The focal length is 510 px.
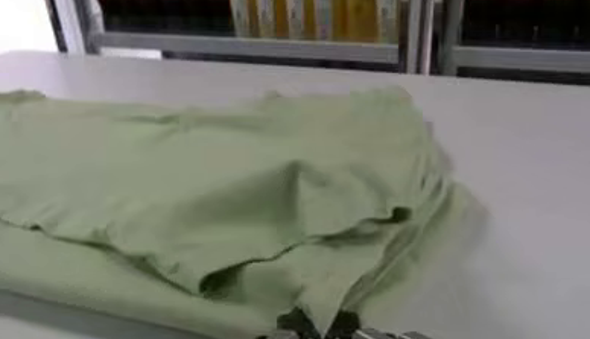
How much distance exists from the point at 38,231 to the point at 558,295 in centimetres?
33.4

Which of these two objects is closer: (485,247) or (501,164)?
(485,247)

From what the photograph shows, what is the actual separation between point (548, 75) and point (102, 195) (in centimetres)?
109.4

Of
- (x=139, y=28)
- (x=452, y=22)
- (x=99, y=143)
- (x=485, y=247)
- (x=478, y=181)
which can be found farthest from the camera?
(x=139, y=28)

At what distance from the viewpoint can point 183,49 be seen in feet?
4.443

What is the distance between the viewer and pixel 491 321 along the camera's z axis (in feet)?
0.863

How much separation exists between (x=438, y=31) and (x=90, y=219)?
0.839m

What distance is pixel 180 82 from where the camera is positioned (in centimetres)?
69.7

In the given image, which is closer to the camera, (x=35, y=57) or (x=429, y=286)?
(x=429, y=286)

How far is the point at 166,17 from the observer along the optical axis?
4.468 feet

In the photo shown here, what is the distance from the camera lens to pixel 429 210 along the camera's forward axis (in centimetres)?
34.2

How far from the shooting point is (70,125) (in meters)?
0.523

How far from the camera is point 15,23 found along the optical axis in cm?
251.5

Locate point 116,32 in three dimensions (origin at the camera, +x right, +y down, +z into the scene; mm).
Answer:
(-487, -371, 1424)

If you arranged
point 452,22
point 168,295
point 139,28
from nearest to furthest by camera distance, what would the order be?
point 168,295
point 452,22
point 139,28

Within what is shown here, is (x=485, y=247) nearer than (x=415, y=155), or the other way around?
(x=485, y=247)

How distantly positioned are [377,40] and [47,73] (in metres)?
0.672

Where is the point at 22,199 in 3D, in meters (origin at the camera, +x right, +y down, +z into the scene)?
(-0.206, 0.024, 0.384)

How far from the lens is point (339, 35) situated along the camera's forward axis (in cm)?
117.5

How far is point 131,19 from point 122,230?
122.1 centimetres

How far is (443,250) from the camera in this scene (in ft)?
1.058

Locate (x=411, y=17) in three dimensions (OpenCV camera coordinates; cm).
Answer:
(22.7, -29.2, 99.8)

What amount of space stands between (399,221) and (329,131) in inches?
6.51
